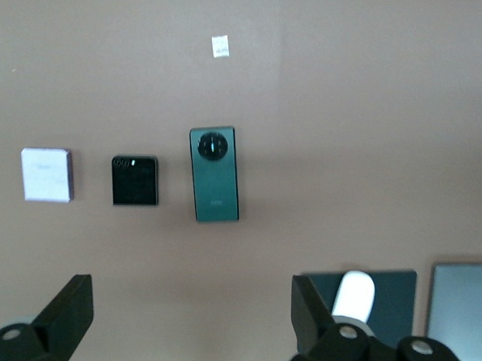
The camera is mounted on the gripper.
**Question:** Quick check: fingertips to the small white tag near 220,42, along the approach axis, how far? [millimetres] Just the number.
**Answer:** 373

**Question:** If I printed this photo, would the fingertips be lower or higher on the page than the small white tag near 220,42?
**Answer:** lower

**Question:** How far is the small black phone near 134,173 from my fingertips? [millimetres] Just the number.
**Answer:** 401

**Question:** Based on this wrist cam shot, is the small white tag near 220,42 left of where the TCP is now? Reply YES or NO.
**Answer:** NO

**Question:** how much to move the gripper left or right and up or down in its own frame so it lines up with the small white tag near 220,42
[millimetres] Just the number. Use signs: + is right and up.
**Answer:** 20, 204

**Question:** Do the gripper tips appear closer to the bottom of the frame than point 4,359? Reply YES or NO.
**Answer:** NO

